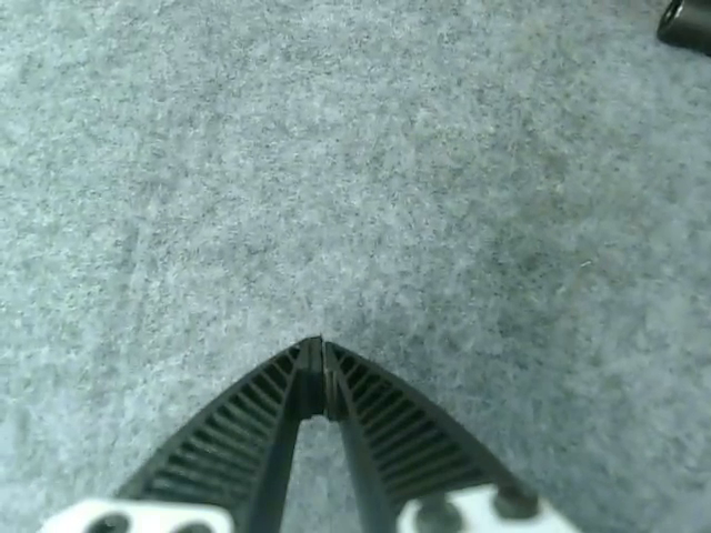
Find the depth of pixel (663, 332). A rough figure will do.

approximately 160 millimetres

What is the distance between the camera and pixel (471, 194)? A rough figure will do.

approximately 174 millimetres

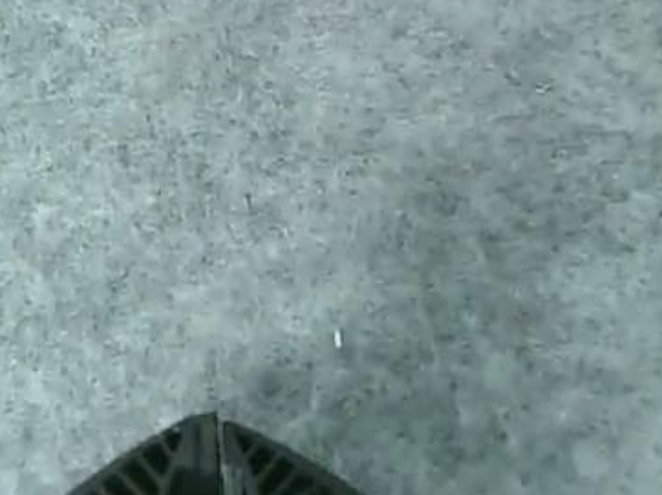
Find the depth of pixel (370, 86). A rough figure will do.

approximately 202 millimetres

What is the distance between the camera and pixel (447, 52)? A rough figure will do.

approximately 206 millimetres

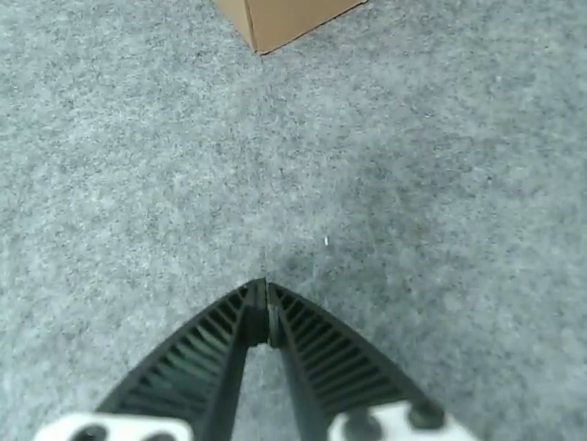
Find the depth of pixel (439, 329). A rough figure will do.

approximately 157 millimetres

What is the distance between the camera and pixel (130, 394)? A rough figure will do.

approximately 80 millimetres

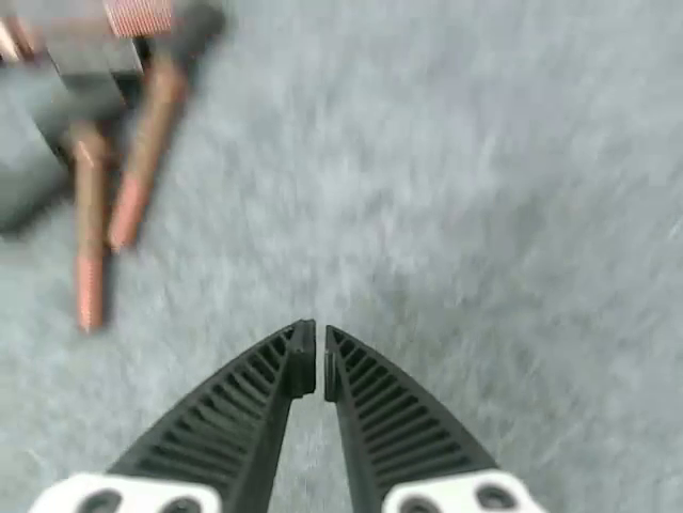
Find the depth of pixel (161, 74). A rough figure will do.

approximately 202 millimetres

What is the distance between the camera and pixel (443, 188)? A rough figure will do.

approximately 200 millimetres

